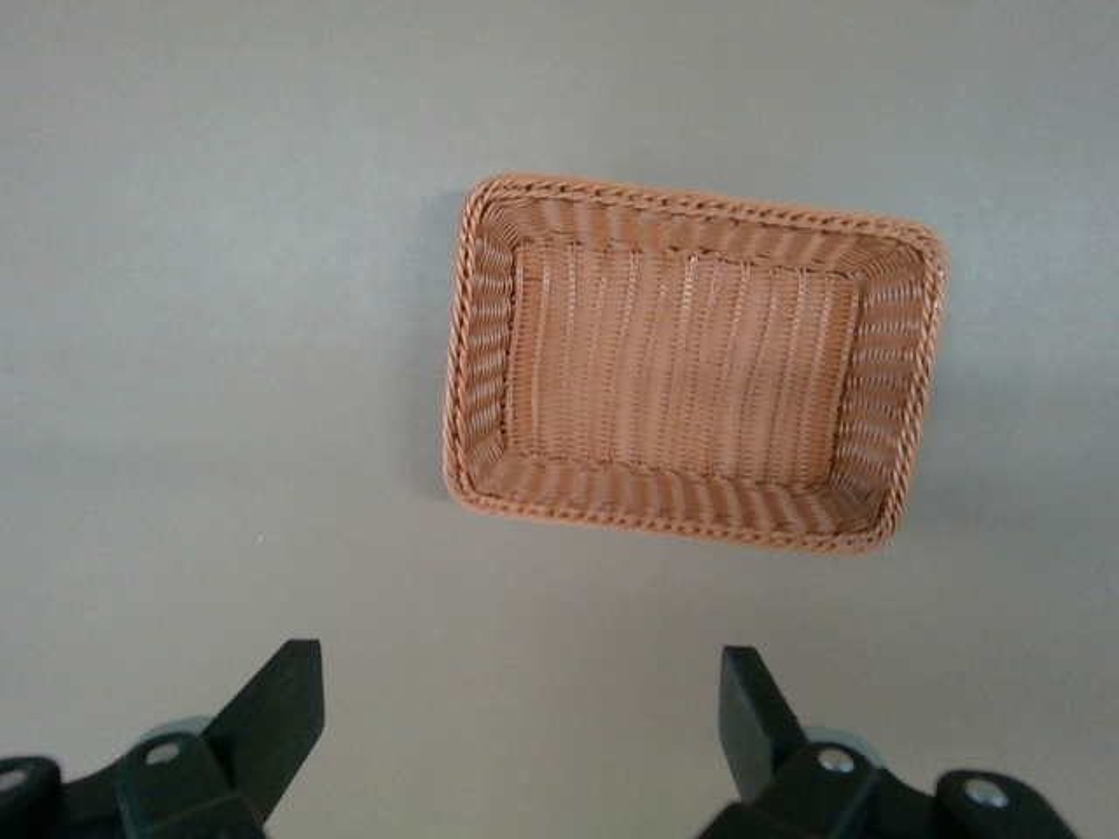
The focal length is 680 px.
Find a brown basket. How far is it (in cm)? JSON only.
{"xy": [682, 362], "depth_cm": 54.8}
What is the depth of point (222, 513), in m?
0.580
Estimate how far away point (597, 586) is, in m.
0.586
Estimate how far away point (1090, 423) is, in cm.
55.4
